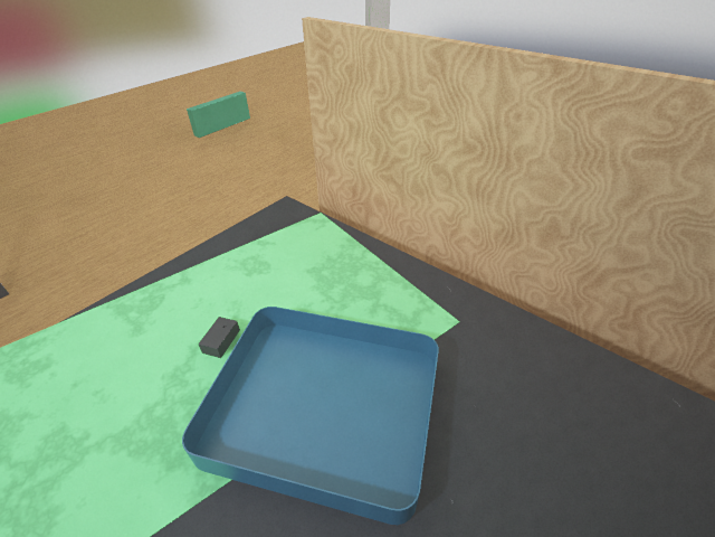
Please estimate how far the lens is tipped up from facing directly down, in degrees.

49

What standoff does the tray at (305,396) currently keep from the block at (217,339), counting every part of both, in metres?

0.034

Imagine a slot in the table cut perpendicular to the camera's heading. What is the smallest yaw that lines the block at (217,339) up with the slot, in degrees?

73

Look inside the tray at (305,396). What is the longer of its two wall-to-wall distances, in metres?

0.298

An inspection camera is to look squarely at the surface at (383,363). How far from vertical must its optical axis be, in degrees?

0

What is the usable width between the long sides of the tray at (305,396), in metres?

0.251

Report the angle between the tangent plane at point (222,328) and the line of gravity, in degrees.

88

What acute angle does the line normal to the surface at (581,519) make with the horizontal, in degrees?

90

